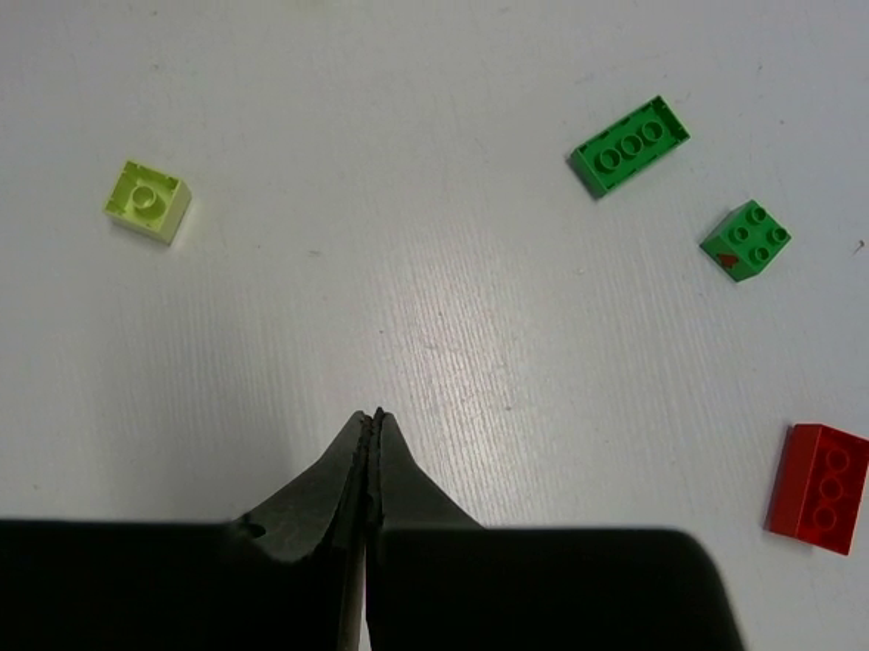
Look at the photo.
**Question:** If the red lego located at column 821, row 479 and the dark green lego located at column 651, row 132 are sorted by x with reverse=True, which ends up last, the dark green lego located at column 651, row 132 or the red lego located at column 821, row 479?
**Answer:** the dark green lego

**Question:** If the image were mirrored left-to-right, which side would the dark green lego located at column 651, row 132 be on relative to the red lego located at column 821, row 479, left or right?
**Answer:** right

